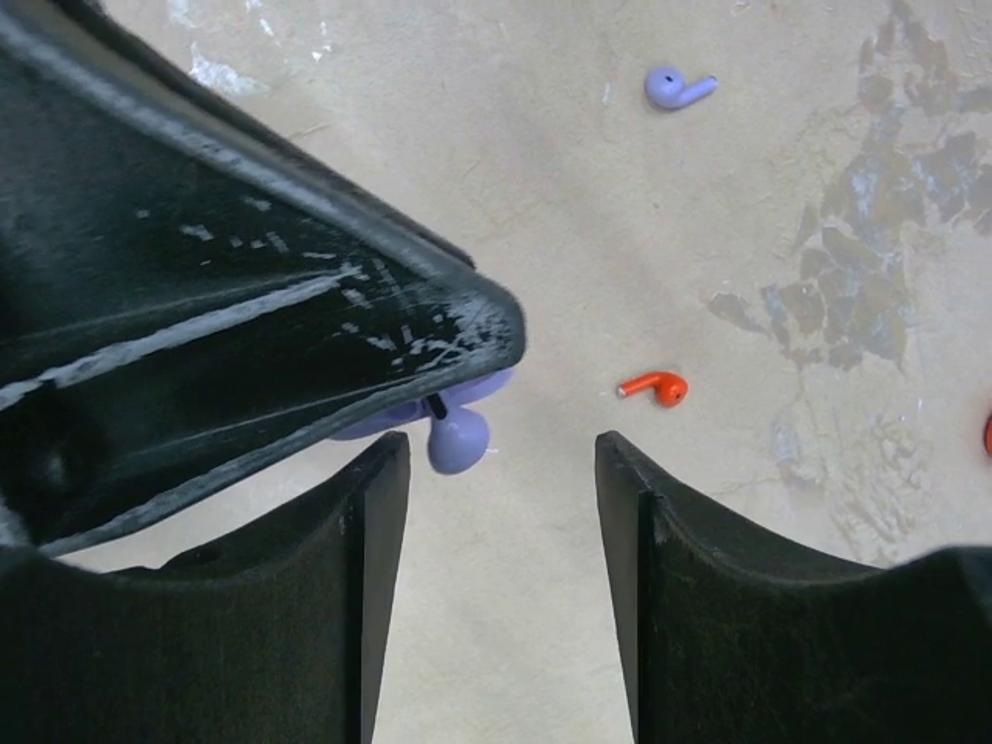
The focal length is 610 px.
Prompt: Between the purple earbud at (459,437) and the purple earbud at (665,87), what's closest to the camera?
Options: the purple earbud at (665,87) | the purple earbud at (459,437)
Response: the purple earbud at (459,437)

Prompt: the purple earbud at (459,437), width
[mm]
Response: 13 mm

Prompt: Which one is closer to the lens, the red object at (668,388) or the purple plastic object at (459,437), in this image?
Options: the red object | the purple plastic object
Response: the purple plastic object

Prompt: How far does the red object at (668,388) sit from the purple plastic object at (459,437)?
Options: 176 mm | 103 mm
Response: 176 mm

